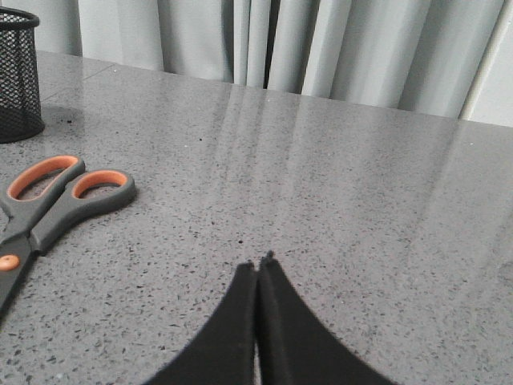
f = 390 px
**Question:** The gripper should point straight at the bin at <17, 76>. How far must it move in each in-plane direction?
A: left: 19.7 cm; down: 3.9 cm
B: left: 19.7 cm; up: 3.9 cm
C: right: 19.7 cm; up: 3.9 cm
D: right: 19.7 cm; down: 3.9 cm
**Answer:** B

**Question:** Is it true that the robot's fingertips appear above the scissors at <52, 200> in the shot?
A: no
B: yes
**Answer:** A

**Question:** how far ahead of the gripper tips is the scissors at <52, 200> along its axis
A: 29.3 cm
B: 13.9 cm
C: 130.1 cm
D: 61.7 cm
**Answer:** B

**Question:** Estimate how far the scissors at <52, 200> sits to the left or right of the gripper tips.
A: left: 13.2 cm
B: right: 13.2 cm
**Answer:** A

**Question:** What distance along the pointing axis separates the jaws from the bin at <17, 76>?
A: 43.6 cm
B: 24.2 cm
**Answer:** B

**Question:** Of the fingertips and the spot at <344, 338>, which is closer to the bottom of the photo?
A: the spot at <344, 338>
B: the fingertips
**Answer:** A

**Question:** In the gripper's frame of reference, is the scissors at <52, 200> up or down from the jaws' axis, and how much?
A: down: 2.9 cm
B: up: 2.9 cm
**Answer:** A

